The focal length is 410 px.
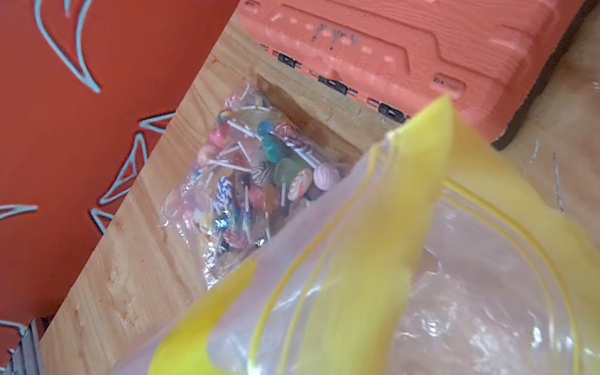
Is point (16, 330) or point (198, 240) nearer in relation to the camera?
point (198, 240)

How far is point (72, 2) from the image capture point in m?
0.465

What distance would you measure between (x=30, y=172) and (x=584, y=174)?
1.882 ft

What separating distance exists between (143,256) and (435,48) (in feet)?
1.264

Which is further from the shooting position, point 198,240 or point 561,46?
point 198,240

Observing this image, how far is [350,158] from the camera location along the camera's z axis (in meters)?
0.337

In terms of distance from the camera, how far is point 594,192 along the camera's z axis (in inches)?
8.44

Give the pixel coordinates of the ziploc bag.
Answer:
(473, 351)

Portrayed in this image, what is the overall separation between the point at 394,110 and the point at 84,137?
424mm

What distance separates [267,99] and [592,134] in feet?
0.901

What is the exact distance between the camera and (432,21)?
0.248 metres

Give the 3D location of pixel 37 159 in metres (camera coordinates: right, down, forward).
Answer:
(-0.314, -0.031, 0.525)

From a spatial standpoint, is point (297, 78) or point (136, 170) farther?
point (136, 170)

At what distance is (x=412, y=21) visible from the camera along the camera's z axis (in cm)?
25.7

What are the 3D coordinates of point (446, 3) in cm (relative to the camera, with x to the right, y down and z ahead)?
(8.9, -10.3, 24.4)

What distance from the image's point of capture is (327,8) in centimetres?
31.0

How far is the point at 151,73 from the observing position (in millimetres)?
544

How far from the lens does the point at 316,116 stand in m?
0.374
